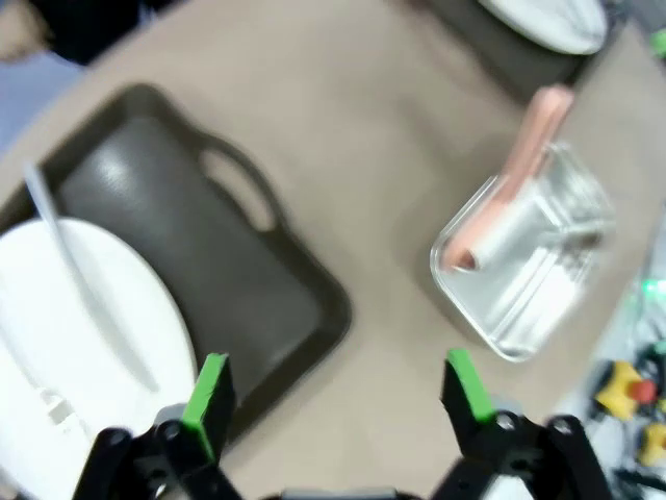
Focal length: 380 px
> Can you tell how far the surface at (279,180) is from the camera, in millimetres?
about 312 mm
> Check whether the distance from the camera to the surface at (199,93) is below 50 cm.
yes
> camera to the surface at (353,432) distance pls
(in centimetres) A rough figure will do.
about 30 cm
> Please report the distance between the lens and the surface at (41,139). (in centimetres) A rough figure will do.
about 28 cm
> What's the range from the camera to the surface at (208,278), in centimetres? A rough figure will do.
about 29 cm
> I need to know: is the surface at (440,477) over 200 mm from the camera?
yes
